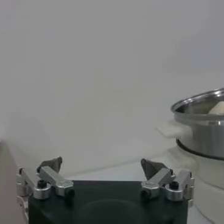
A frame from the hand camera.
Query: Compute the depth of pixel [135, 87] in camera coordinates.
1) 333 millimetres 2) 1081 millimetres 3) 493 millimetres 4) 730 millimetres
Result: 4)
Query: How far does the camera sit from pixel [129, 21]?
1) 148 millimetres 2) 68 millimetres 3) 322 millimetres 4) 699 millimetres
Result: 4)
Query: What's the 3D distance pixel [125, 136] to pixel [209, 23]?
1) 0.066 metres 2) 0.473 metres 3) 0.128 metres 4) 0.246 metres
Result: 2)
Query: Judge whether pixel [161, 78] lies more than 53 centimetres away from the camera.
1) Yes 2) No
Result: 1)
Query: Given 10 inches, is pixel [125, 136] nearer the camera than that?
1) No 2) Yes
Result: 1)
